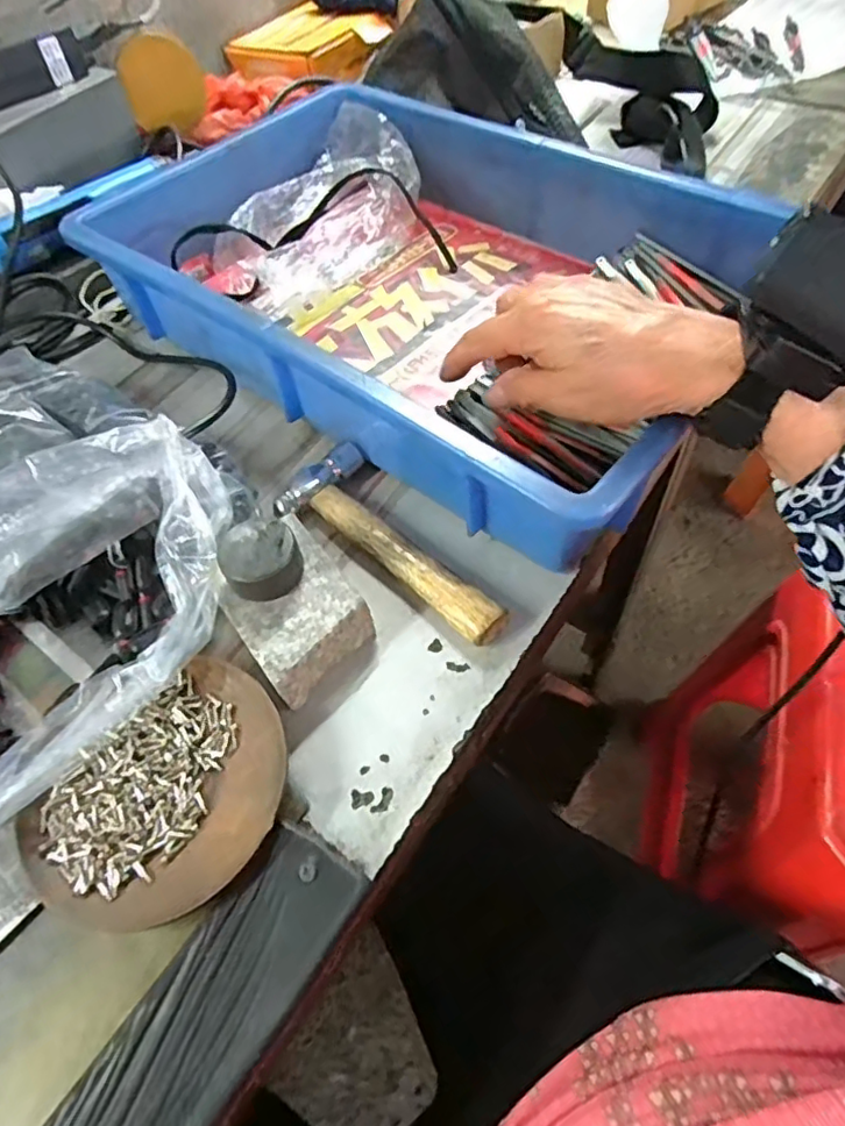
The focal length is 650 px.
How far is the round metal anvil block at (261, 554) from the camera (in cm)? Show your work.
Endpoints: (218, 560), (303, 560)
Actual size ≈ 4.2 cm
Apparent size = 303 − 218 = 85 px
Depth = focal length × actual size ÷ apparent size = 650 × 4.2 ÷ 85 = 32.1 cm
